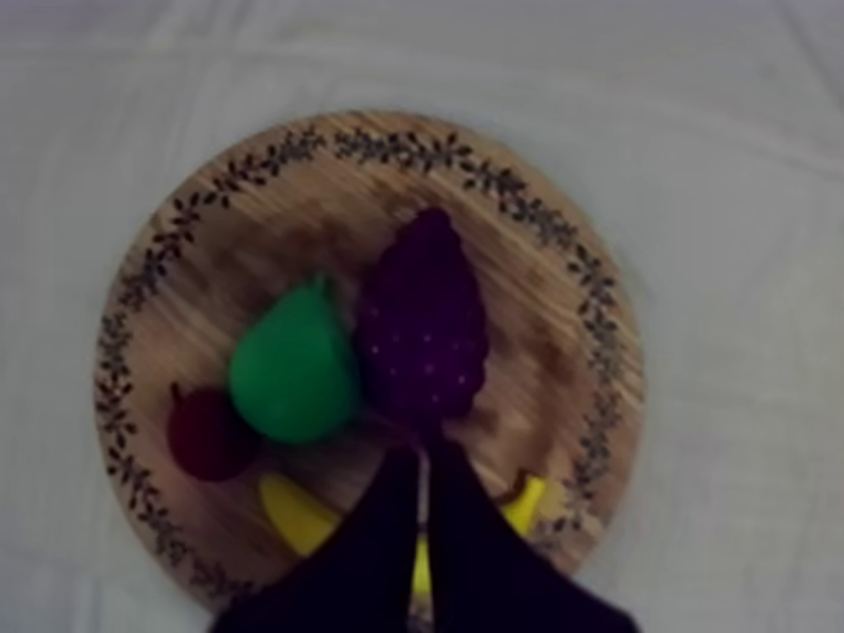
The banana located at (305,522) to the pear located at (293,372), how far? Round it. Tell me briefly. 9 centimetres or so.
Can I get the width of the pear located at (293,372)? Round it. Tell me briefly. Something like 6 centimetres.
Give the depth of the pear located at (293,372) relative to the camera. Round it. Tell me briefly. About 29 centimetres from the camera.
